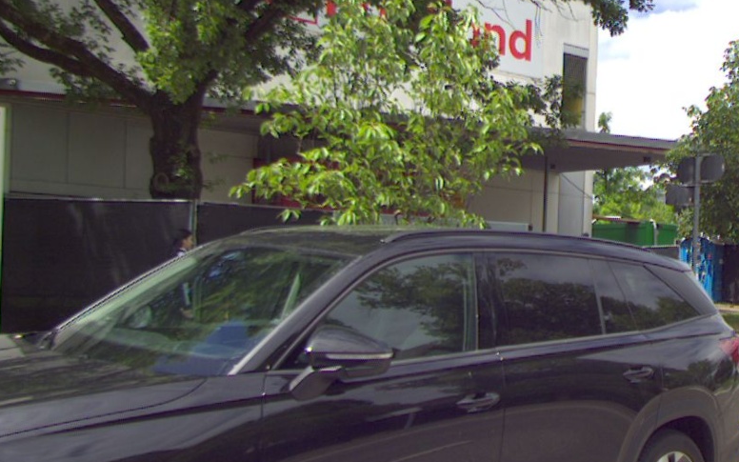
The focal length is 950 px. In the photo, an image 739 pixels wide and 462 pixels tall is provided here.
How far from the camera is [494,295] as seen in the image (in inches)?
155

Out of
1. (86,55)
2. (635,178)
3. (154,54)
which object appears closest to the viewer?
(154,54)

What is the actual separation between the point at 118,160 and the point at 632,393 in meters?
22.0

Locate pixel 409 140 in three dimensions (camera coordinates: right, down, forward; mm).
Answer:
(387, -783, 8668)

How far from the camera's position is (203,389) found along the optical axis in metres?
3.08

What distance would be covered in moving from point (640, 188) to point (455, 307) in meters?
36.6

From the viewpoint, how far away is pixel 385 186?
919cm

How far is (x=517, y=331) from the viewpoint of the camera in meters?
3.80

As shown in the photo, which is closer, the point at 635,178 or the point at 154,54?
the point at 154,54

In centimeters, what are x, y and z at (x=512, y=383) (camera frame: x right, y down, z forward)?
(57, 58, 370)

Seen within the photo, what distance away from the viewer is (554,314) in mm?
4825

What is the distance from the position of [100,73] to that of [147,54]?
7.62 metres

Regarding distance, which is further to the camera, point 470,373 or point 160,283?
point 160,283

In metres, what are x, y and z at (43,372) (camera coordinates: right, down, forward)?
(-0.98, 0.42, 3.11)

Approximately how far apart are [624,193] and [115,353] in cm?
3837

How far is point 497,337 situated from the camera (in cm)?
388

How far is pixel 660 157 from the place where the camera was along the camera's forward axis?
907 inches

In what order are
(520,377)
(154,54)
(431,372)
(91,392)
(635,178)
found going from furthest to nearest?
1. (635,178)
2. (154,54)
3. (520,377)
4. (431,372)
5. (91,392)

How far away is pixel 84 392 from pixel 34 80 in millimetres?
22023

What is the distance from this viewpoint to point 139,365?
332 cm

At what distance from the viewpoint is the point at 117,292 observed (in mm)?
4388

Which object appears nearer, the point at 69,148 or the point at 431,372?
the point at 431,372

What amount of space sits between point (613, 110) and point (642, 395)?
37742 mm
